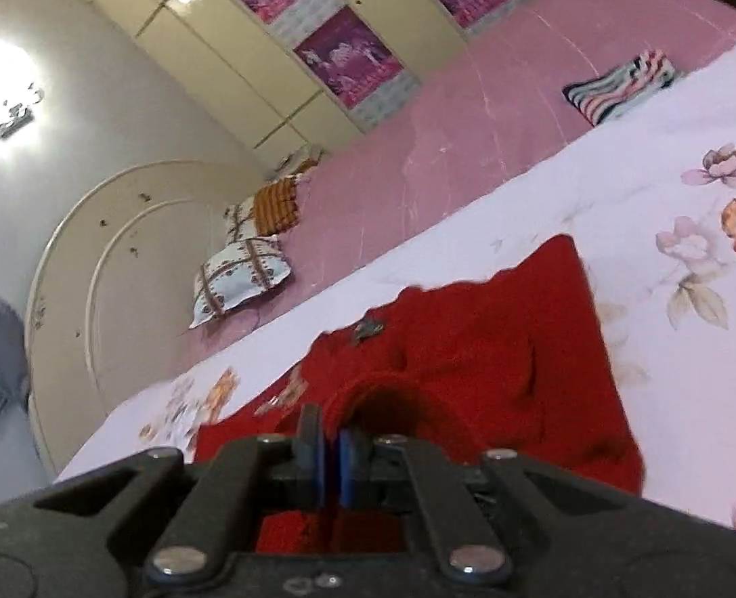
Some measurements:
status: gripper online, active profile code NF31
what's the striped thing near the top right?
it looks like a folded piece of striped cloth.
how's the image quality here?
a bit soft and grainy, with a bright glare at the upper left
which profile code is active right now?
the active profile code is NF31.
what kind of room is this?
a bedroom
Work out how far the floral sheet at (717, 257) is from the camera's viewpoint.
The depth is 25.8 cm.
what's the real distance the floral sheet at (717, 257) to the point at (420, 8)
Close to 236.5 cm.
